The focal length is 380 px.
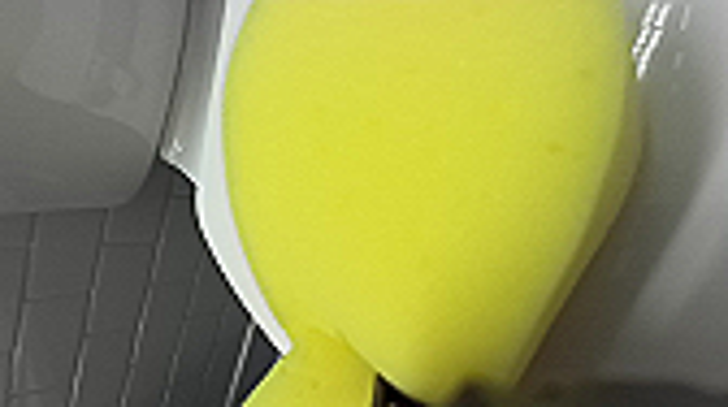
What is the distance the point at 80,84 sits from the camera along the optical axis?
1.002 ft

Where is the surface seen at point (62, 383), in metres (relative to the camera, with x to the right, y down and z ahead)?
(-0.416, 0.253, 0.537)

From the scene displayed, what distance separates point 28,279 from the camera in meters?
0.465

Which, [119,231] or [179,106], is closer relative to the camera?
[179,106]

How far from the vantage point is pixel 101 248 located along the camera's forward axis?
0.515 meters

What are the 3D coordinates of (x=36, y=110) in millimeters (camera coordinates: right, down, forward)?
(-248, -76, 293)

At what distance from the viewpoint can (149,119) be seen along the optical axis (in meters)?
0.353

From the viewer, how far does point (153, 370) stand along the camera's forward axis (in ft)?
2.088

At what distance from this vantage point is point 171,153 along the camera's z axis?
37.2cm

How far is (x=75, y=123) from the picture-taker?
1.034ft

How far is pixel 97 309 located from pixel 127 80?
1.222 ft

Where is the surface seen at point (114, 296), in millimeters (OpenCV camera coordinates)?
(-349, 131, 550)

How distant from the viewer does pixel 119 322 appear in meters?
0.567

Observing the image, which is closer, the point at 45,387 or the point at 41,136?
the point at 41,136

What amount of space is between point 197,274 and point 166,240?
8.8 centimetres

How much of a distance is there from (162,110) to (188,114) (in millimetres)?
26

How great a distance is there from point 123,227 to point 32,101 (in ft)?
0.894

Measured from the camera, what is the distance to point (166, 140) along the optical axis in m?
0.368

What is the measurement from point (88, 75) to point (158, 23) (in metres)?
0.075

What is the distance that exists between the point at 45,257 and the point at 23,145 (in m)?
0.240

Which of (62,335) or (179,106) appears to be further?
(62,335)
